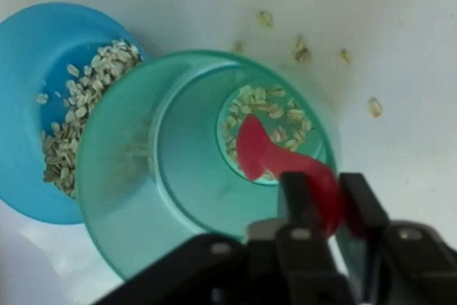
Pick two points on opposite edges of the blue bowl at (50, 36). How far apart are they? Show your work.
Real size: about 11.7 cm
Edges: (7, 204), (70, 3)
Size in pixels = sqrt((70 - 7)^2 + (204 - 3)^2) = 211 px
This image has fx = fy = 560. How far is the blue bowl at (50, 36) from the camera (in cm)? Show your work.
Distance = focal length * real size / size in pixels = 560 * 11.7 / 211 = 31.1 cm
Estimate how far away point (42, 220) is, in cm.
31.5
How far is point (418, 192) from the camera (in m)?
0.30
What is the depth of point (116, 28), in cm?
31.4
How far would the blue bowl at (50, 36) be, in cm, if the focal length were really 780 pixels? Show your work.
Distance = focal length * real size / size in pixels = 780 * 11.7 / 211 = 43.3 cm
